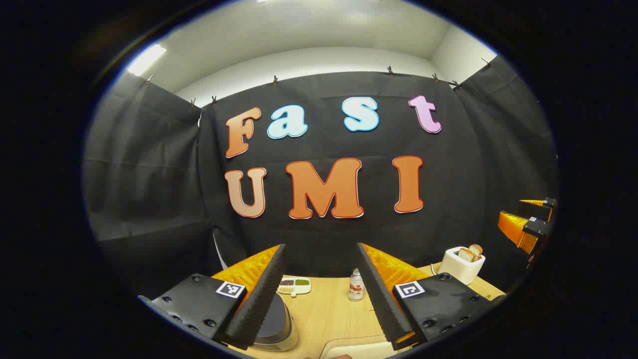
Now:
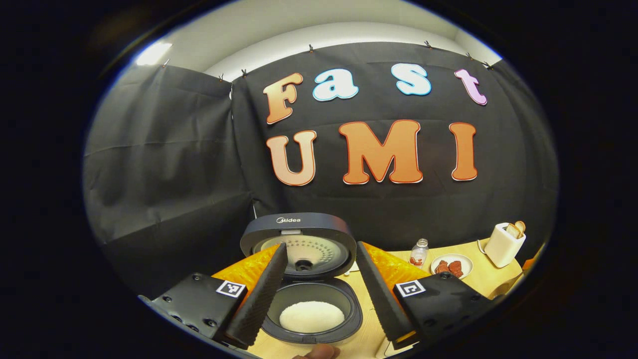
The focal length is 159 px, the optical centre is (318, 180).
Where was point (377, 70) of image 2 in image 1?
[328, 105]
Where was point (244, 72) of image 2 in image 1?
[214, 98]
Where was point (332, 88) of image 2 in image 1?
[284, 125]
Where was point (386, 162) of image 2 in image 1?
[327, 199]
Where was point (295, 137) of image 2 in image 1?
[248, 173]
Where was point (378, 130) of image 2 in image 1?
[321, 169]
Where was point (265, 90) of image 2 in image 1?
[227, 123]
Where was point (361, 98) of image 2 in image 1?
[309, 137]
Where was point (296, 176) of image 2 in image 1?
[249, 208]
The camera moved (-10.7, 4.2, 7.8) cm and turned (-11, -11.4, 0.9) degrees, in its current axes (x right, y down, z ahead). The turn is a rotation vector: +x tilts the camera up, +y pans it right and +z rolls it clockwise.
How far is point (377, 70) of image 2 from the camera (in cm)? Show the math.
Same point in image 1: (328, 105)
Lens distortion: too large to triangulate
Depth ≈ 57.0 cm
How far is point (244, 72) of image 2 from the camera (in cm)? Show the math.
Same point in image 1: (214, 98)
Lens distortion: too large to triangulate
Depth ≈ 88.4 cm
